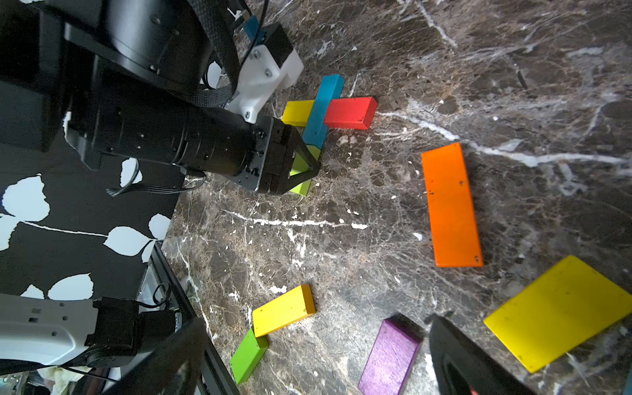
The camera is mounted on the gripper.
which one is more distant the spot at pixel (501,178) or the spot at pixel (438,25) Answer: The spot at pixel (438,25) is the more distant one.
Find the distance between the spot at pixel (536,58) and the camera. Answer: 166 millimeters from the camera.
Of the spot at pixel (523,336) and the spot at pixel (283,76), which is a longer way from the camera? Answer: Farther: the spot at pixel (283,76)
What's the distance from my viewpoint to the spot at pixel (121,355)? Answer: 347 millimeters, roughly.
how far between the spot at pixel (438,25) and the spot at pixel (536,58) Answer: Best guess: 96 millimeters.
